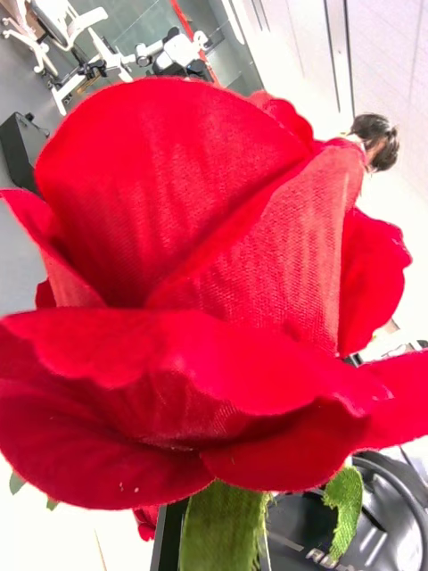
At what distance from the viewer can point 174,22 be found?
5050 millimetres

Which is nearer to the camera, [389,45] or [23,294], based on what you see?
[23,294]

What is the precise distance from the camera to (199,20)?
5.269 meters

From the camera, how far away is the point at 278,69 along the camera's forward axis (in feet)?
18.779

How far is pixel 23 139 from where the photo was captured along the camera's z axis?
230.3 cm

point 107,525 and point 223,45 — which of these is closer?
point 107,525

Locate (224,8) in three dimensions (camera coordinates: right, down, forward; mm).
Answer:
(187, -4264, 5309)

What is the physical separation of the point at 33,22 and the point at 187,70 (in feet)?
8.732

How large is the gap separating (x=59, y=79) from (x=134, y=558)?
4.835m

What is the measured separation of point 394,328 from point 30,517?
540.5 cm

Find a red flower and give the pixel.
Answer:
[205,293]

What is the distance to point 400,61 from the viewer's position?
3393 mm

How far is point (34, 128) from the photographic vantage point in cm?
252.3

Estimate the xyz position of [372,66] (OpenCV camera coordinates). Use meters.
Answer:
(1.772, -2.429, 3.825)

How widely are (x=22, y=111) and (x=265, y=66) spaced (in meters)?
4.573

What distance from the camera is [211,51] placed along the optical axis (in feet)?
18.531

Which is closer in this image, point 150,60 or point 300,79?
point 150,60

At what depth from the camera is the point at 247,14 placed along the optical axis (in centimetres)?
549.3
